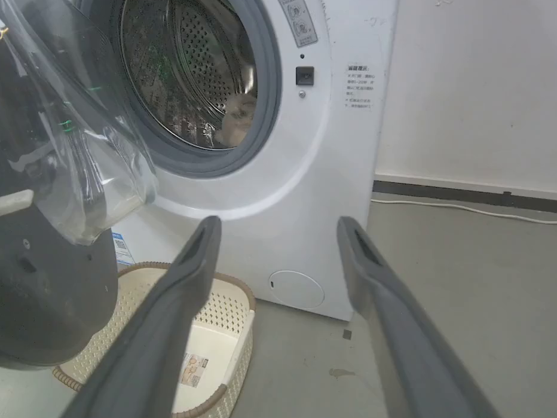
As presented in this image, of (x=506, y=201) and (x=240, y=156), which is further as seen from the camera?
(x=506, y=201)

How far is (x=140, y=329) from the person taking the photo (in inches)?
2.56

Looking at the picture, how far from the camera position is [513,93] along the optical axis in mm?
727

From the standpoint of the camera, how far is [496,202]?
2.889 feet

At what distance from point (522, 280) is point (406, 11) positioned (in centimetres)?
69.6

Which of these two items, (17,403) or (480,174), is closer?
(17,403)

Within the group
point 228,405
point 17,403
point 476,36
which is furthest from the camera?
point 476,36

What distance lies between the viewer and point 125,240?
2.201 feet

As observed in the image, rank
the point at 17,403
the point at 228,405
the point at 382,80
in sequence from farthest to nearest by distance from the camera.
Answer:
the point at 17,403, the point at 228,405, the point at 382,80

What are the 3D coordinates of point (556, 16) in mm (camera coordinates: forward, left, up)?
(623, -620, 429)

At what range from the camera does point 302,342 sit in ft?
1.924

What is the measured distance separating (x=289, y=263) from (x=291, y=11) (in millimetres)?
384

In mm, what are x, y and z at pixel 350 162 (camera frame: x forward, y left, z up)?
(386, -94, 61)

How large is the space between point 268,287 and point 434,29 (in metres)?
0.729

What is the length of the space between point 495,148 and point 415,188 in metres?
0.234

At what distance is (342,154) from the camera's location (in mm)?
383

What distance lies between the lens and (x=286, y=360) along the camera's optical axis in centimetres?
55.8

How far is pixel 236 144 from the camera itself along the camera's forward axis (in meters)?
0.621

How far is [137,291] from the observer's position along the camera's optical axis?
1.899 ft

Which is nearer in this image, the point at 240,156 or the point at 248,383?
the point at 240,156

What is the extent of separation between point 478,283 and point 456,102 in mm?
467

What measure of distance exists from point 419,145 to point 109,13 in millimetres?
814

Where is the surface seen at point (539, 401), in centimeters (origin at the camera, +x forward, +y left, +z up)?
(47.1, -43.6, -32.2)
